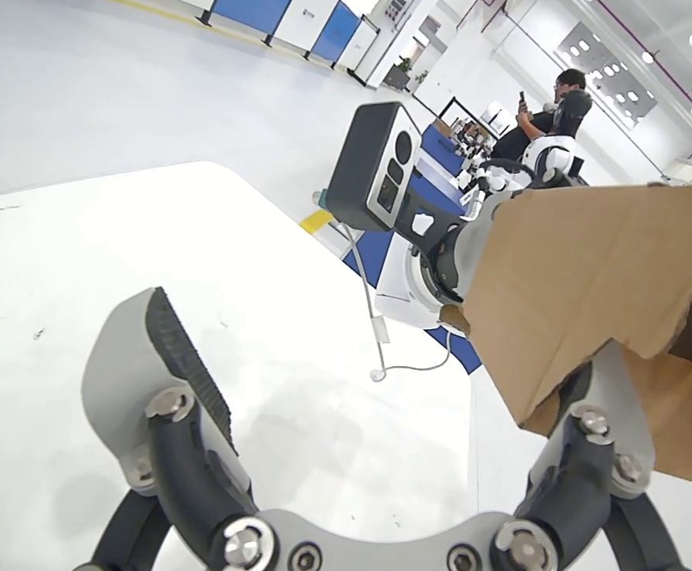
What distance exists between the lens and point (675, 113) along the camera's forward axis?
5.46 meters

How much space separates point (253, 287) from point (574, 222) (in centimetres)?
42.2

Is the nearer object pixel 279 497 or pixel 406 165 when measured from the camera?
pixel 406 165

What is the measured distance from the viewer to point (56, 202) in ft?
1.34

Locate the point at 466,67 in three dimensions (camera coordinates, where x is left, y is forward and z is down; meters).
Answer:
(-2.028, 6.210, -3.693)

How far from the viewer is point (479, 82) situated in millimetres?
6199

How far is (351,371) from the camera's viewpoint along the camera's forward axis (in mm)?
491

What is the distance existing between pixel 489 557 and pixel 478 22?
25.108 feet

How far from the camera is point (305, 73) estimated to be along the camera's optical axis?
16.560 ft

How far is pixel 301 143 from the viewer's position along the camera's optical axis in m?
3.23

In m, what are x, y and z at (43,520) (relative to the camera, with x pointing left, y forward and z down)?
(0.186, 0.226, 0.143)

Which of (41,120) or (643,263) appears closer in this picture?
(643,263)

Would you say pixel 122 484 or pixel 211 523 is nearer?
pixel 211 523

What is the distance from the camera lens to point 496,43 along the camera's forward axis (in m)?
5.98

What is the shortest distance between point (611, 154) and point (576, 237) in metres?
7.69

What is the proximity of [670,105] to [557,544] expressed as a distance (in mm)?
8082

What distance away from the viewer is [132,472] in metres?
0.08

